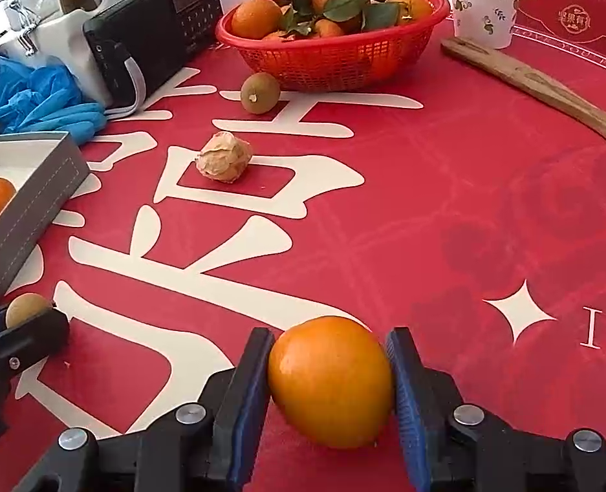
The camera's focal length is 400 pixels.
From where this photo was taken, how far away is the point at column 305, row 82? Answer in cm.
24.0 centimeters.
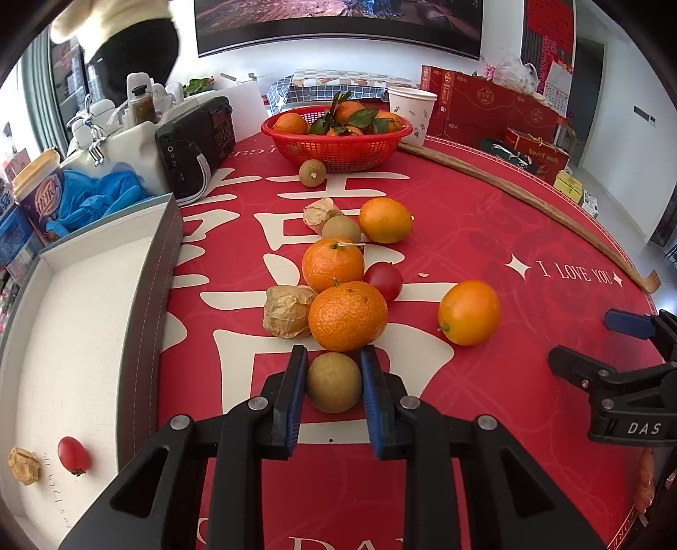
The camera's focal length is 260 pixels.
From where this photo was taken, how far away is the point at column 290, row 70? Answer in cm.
121.5 centimeters.
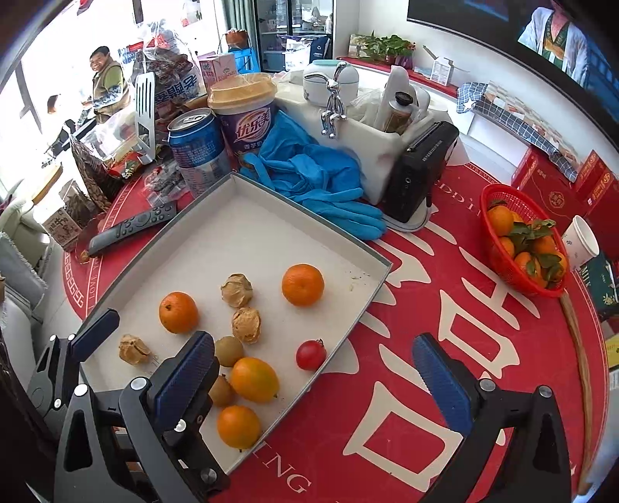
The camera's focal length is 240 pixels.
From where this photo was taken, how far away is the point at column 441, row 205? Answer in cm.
28.1 centimeters.
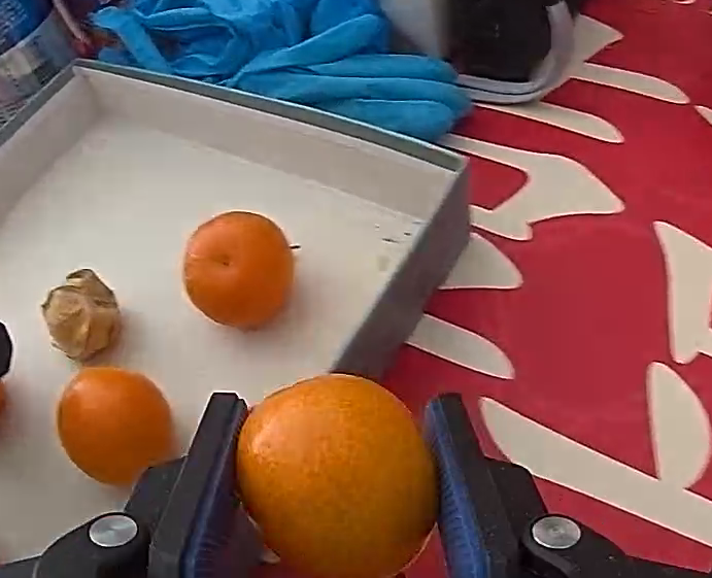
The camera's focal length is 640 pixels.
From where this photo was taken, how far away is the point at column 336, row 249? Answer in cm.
21.7 centimeters.
